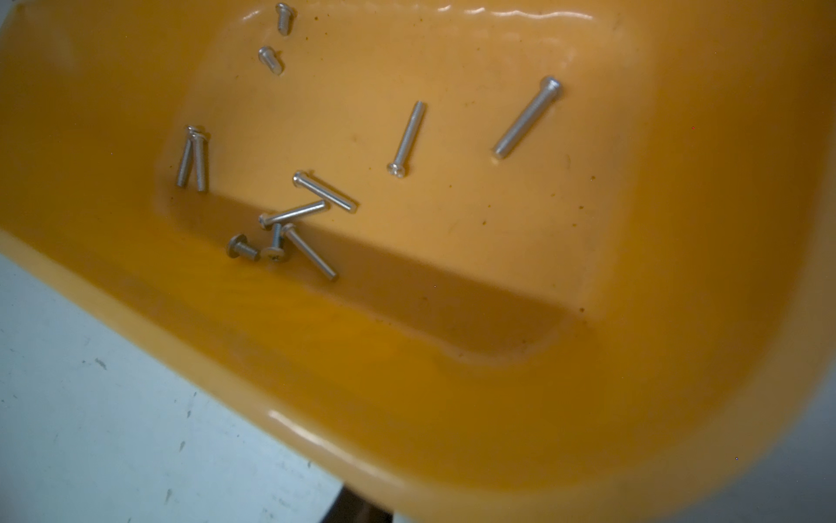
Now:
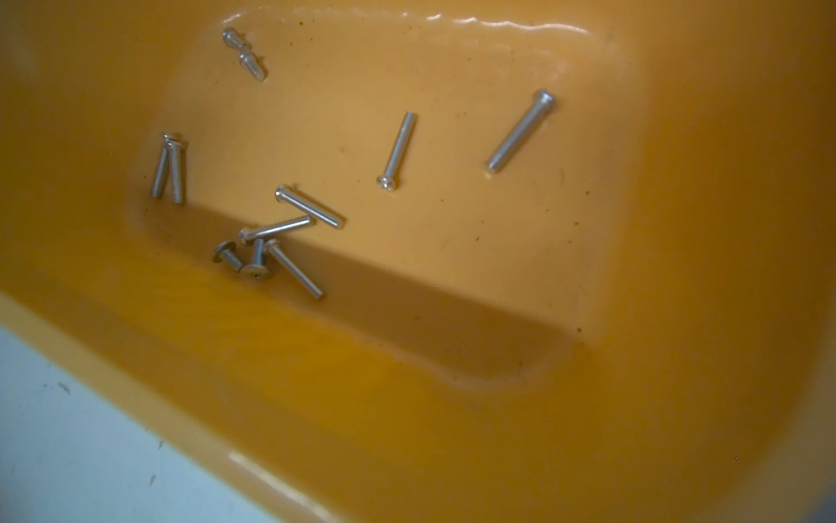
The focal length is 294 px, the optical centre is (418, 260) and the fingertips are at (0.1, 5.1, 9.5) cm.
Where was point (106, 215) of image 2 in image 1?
[137, 204]
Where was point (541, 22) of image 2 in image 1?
[549, 11]
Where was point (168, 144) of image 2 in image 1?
[192, 136]
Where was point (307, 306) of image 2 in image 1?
[321, 287]
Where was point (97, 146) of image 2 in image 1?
[129, 140]
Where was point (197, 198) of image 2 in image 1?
[218, 187]
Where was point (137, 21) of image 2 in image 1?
[163, 23]
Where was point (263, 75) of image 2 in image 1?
[280, 69]
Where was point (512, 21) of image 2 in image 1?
[520, 10]
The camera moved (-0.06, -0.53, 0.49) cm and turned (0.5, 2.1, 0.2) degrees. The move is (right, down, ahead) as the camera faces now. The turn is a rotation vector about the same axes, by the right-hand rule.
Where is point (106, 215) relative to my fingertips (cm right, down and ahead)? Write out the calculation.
Match in image 1: (137, 204)
Lens distortion: small
With the camera's turn undone = (137, 204) rotated by (-0.5, -2.1, -0.2) degrees = (116, 206)
Parallax in x = 116 - 106 = 10 px
Pixels from centre = 116 - 418 = -302 px
Depth = (focal length * move right - pixels from centre * move ahead) / parallax = (294 * (-0.06) - (-302) * 0.49) / 10 = (-17.64 - (-147.98)) / 10 = 130.34 / 10 = 13.0 cm
Right of the camera ≈ -13.9 cm
Down from the camera ≈ -1.8 cm
From the fingertips = (right, down, depth) - fingertips = (-13.9, -1.8, 13.0) - (0.1, 5.1, 9.5) = (-14.0, -6.9, 3.5) cm
Would the fingertips close on that exact spot? no
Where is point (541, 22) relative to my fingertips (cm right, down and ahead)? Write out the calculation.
Match in image 1: (549, 11)
Lens distortion: small
With the camera's turn undone = (549, 11) rotated by (-0.5, -2.1, -0.2) degrees = (535, 19)
Parallax in x = 535 - 541 = -6 px, too small to triangulate
Depth by eye ≈ 11.8 cm
Right of the camera ≈ 4.9 cm
Down from the camera ≈ -8.9 cm
From the fingertips = (right, down, depth) - fingertips = (4.9, -8.9, 11.8) - (0.1, 5.1, 9.5) = (4.8, -14.0, 2.3) cm
Would the fingertips close on that exact spot? no
